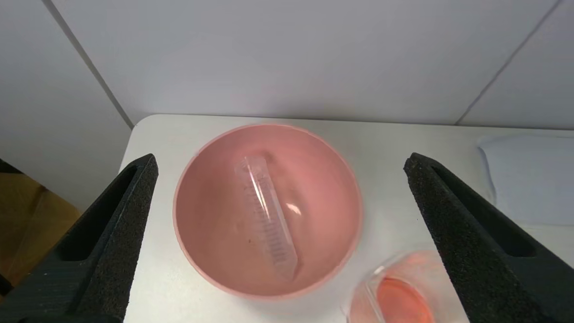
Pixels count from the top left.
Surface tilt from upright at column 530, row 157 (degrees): 89°
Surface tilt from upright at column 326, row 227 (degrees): 30°
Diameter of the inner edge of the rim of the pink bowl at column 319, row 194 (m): 0.141 m
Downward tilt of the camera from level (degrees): 62°
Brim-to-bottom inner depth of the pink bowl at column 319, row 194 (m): 0.066 m
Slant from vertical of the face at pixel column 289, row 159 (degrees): 32°
